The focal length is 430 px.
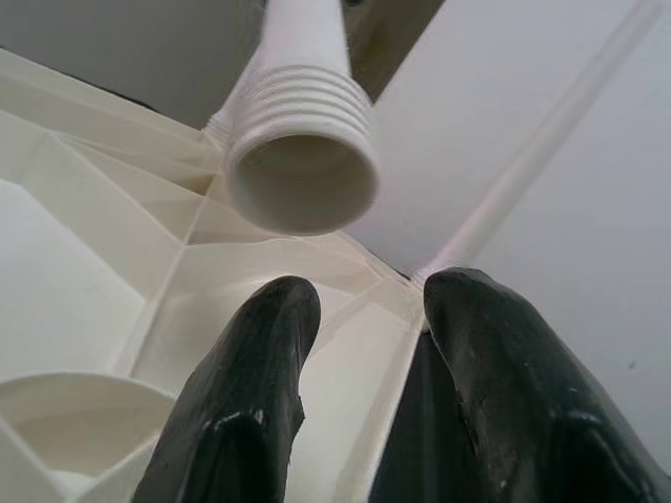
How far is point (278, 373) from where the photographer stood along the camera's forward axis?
0.216 feet

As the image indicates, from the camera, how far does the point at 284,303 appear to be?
0.262 ft

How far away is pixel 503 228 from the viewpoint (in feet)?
1.81

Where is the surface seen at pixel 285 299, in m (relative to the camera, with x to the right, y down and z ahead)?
(-0.010, 0.010, 0.082)

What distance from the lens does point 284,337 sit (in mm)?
71

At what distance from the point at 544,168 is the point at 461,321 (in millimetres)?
536

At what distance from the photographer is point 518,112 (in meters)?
0.55

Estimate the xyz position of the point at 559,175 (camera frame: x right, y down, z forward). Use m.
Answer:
(0.286, -0.090, 0.541)

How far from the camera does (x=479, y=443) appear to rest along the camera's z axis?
6.8cm

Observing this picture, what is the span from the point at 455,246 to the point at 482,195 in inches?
2.98

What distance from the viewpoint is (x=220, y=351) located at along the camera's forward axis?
0.07m

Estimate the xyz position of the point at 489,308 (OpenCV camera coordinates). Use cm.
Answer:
(2.7, 1.1, 7.4)

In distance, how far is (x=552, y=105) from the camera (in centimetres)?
54.0

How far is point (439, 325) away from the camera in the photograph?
0.09 metres

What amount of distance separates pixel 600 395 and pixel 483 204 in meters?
0.53

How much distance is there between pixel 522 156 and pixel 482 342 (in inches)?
21.20
